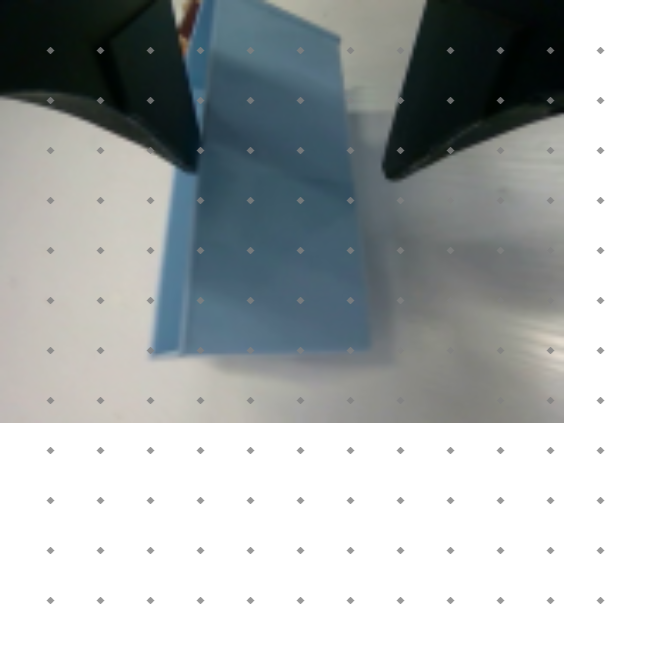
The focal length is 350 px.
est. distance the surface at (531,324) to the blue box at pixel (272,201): 12cm
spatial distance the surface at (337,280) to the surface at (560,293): 9cm
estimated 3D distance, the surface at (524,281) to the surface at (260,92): 14cm
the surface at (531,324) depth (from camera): 14cm
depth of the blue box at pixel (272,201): 14cm
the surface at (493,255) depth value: 15cm
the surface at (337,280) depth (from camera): 14cm
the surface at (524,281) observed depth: 15cm
